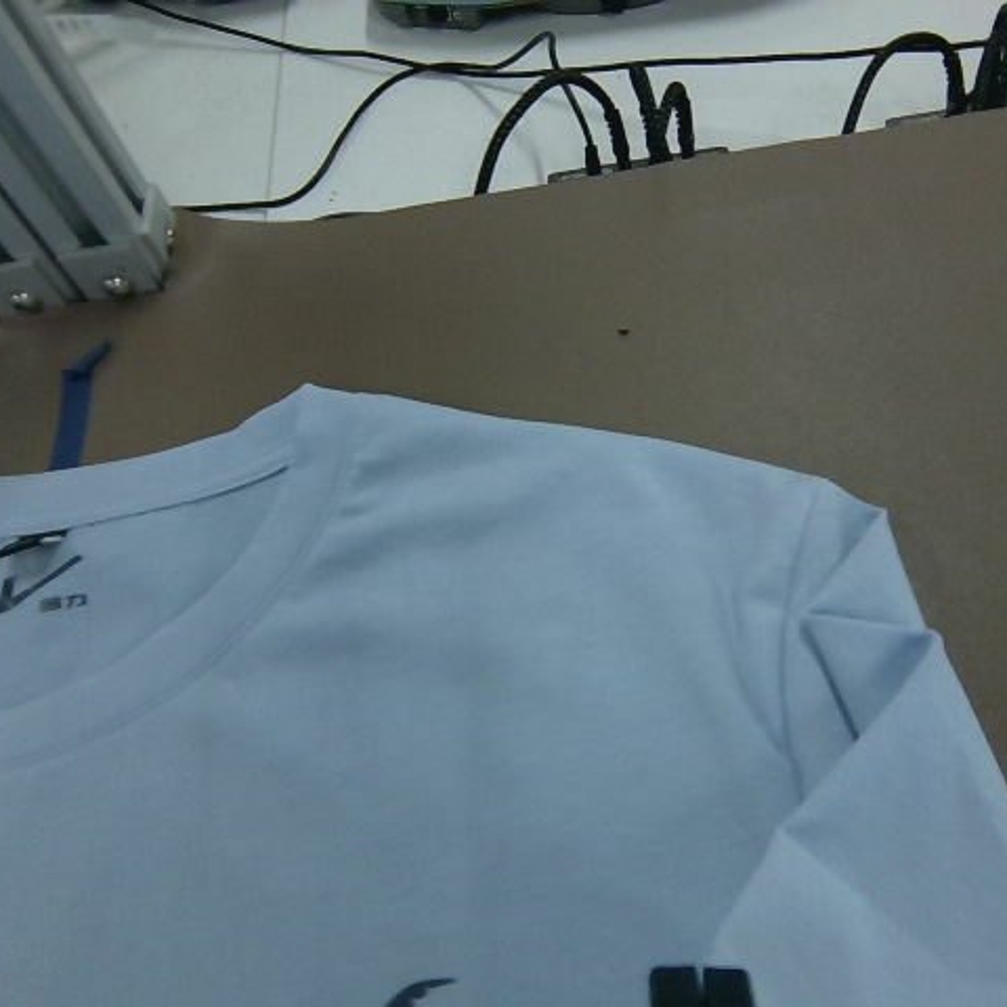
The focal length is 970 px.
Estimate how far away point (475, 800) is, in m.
0.245
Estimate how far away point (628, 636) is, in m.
0.264
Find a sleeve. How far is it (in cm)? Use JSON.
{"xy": [909, 842], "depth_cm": 22.9}
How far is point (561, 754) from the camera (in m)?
0.249
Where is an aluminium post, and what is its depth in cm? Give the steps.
Position in the image: (49, 189)
Endpoints: (59, 45), (59, 305)
Size in the image = 305 - 45 = 260 px
Physical size ≈ 8.7 cm
Distance = focal length · physical size / size in the image = 970 · 8.7 / 260 = 32.5 cm
